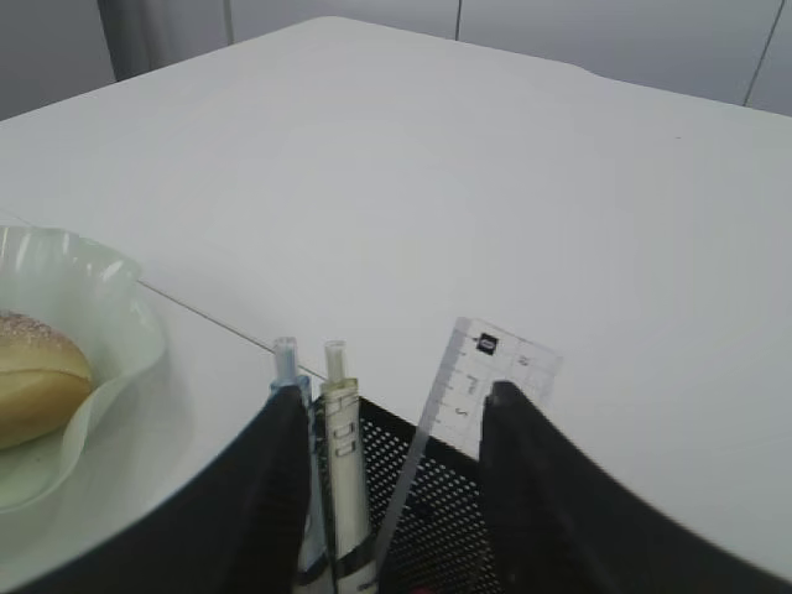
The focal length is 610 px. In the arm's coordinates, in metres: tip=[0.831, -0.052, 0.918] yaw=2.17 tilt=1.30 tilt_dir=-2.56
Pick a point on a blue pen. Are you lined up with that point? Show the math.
Blue pen: pixel (314, 576)
Going straight down, the gripper lands at: (377, 562)
Offset right in the picture ≈ -0.016 m
Offset up in the picture ≈ -0.005 m
Picture right, in the arm's axes = (cos(yaw), sin(yaw)) = (cos(2.17), sin(2.17)) = (-0.564, 0.826)
Picture up, in the arm's axes = (-sin(yaw), cos(yaw)) = (-0.826, -0.564)
Move = offset right * picture right + offset up * picture up = -0.016 * (-0.564, 0.826) + (-0.005) * (-0.826, -0.564) = (0.013, -0.010) m
New position = tip + move = (0.831, -0.052) + (0.013, -0.010) = (0.844, -0.062) m
Length of the move = sqrt(0.013^2 + (-0.010)^2) = 0.016 m
Lined up (within 0.02 m)? 0.016 < 0.02, so yes
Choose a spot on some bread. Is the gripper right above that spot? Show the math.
Bread: pixel (45, 371)
Going straight down, the gripper lands at: (377, 562)
Offset right in the picture ≈ -0.144 m
Offset up in the picture ≈ 0.105 m
Picture right, in the arm's axes = (cos(yaw), sin(yaw)) = (cos(2.17), sin(2.17)) = (-0.564, 0.826)
Picture up, in the arm's axes = (-sin(yaw), cos(yaw)) = (-0.826, -0.564)
Move = offset right * picture right + offset up * picture up = -0.144 * (-0.564, 0.826) + 0.105 * (-0.826, -0.564) = (-0.006, -0.178) m
New position = tip + move = (0.831, -0.052) + (-0.006, -0.178) = (0.825, -0.230) m
Length of the move = sqrt((-0.006)^2 + (-0.178)^2) = 0.178 m
Lined up (within 0.02 m)? 0.178 >= 0.02, so no
